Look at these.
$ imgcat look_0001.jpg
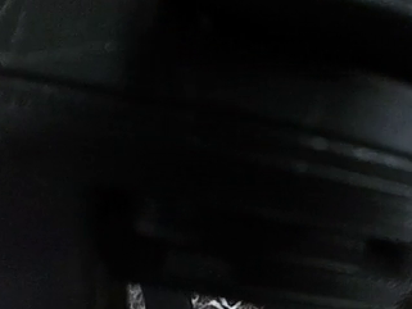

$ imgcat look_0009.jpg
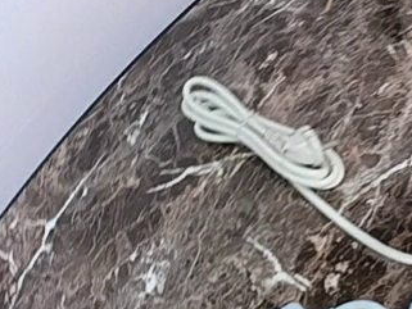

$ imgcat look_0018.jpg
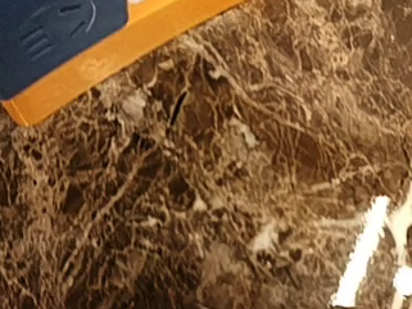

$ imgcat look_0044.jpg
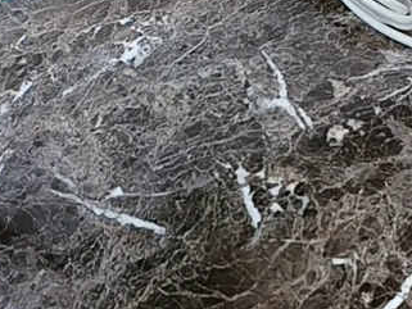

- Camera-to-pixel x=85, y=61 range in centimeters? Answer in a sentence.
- The camera depth at pixel x=85, y=61 is 32.6 centimeters.
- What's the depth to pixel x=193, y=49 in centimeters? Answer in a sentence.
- The camera is separated from pixel x=193, y=49 by 31.7 centimeters.
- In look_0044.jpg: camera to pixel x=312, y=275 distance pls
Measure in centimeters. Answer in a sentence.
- Along the camera's viewing axis, pixel x=312, y=275 is 23.5 centimeters out.
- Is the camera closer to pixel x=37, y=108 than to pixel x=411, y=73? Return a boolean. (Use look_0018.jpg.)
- True
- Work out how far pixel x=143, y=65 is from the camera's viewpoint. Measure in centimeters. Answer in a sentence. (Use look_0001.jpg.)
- The range from the camera to pixel x=143, y=65 is 3.4 centimeters.
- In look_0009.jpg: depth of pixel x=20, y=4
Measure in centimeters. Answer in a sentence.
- From the lens, pixel x=20, y=4 is about 46.3 centimeters away.
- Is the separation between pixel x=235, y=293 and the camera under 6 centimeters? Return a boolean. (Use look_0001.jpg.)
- True
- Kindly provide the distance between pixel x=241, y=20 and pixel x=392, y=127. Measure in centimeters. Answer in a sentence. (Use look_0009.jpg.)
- Pixel x=241, y=20 and pixel x=392, y=127 sit about 24.4 centimeters from each other.
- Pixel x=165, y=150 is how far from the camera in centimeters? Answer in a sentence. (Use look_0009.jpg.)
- Pixel x=165, y=150 has a depth from the camera of 46.0 centimeters.
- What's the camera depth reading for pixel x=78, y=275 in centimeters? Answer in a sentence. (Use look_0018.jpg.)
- The distance from the camera to pixel x=78, y=275 is 16.9 centimeters.
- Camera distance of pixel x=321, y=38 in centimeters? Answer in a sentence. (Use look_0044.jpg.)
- The distance from the camera to pixel x=321, y=38 is 30.9 centimeters.
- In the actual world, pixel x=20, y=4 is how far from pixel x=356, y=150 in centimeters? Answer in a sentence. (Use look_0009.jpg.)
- Going straight from pixel x=20, y=4 to pixel x=356, y=150 covers 39.6 centimeters.
